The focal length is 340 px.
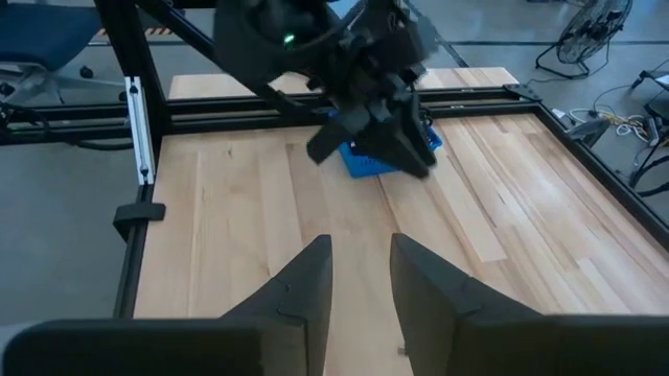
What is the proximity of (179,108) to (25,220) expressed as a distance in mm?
1301

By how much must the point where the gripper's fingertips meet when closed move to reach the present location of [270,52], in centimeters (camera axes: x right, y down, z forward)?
(-5.6, -11.9, 13.8)

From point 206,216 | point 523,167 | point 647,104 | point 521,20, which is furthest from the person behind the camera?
point 521,20

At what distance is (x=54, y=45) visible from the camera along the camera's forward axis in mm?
1476

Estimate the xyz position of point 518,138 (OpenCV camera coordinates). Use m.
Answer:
(0.356, -0.099, 0.641)

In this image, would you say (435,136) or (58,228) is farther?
(58,228)

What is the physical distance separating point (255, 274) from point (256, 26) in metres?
0.278

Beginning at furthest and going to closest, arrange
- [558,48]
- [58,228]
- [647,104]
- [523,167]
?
[558,48] → [647,104] → [58,228] → [523,167]

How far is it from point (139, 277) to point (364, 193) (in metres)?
0.314

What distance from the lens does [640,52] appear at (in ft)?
9.977

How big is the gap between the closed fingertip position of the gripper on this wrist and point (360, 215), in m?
0.377

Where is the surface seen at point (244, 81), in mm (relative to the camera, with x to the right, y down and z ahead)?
(-69, -86, 267)

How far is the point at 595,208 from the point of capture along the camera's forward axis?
538 millimetres

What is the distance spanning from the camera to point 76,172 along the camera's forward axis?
1.554 metres

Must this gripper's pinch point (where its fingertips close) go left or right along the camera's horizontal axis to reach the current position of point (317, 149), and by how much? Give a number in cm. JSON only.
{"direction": "left", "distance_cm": 2.3}

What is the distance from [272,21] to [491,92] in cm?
61.0

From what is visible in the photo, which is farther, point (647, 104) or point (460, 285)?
point (647, 104)

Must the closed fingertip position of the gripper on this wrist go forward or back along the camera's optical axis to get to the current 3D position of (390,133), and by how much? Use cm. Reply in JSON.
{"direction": "forward", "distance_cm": 19.8}

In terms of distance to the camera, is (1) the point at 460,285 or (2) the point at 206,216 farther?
(2) the point at 206,216

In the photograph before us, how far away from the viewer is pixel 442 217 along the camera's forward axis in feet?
1.626

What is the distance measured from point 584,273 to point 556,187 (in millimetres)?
162

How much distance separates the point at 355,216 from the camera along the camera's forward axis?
1.583 feet

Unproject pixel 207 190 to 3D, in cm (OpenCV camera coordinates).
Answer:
(-18.0, 0.0, 49.1)

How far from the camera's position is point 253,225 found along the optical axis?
18.02 inches

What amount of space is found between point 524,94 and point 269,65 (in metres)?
0.655

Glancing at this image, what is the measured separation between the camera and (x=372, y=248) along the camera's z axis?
0.451m

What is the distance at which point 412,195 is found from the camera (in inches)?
20.41
